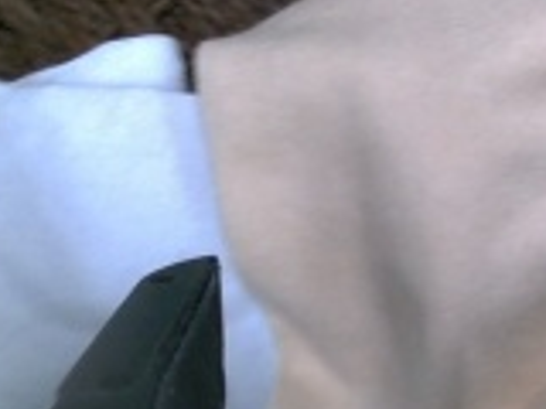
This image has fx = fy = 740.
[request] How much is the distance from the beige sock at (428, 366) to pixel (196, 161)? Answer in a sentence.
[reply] The 3D distance between the beige sock at (428, 366) and pixel (196, 161) comes to 59 millimetres.
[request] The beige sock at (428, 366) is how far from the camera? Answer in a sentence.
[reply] The beige sock at (428, 366) lies at roughly 122 millimetres from the camera.
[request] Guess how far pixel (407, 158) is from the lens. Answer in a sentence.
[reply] The distance from the camera to pixel (407, 158) is 123 millimetres.
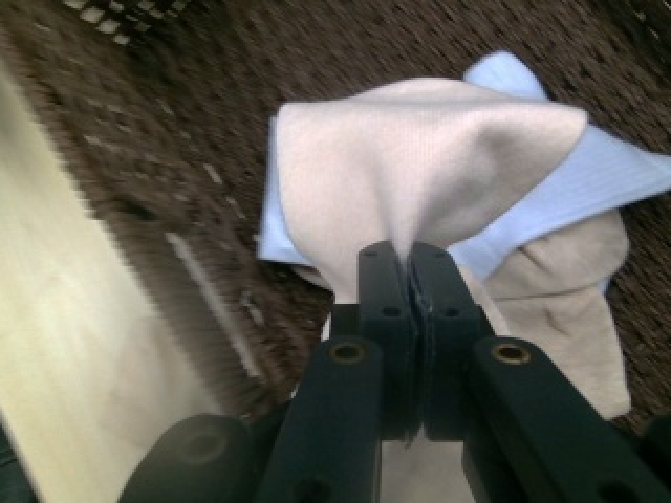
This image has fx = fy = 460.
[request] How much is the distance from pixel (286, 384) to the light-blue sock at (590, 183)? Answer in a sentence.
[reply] The 3D distance between pixel (286, 384) and the light-blue sock at (590, 183) comes to 157 millimetres.
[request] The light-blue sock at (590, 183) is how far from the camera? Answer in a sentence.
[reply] The light-blue sock at (590, 183) lies at roughly 195 millimetres from the camera.
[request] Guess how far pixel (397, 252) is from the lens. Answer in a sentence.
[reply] The distance from the camera to pixel (397, 252) is 118 millimetres.
